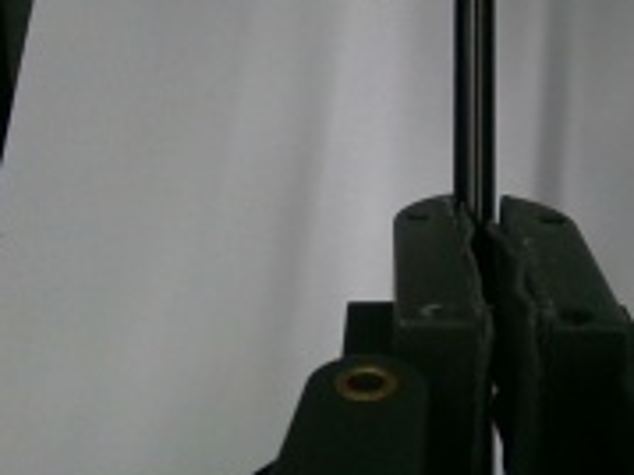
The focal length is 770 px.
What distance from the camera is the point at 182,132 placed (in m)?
0.18

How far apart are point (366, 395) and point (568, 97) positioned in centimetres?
13.3

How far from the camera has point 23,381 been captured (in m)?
0.17

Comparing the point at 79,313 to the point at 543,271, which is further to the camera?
the point at 79,313

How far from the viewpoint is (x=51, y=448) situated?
17.2 centimetres

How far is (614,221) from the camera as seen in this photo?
17.4 centimetres

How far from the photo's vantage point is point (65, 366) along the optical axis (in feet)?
0.57

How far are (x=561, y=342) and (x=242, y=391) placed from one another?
0.11m

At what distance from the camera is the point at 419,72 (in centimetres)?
18.2

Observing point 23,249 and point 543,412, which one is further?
point 23,249

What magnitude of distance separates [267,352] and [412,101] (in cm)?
6.7

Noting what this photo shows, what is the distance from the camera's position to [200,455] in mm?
170

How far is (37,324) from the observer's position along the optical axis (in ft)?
0.58

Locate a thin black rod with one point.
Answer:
(472, 44)

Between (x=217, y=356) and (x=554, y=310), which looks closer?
(x=554, y=310)

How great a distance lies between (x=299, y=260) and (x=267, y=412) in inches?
1.33

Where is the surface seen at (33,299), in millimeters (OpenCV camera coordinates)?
(-62, 13, 178)

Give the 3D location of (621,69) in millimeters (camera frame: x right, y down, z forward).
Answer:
(75, -41, 180)
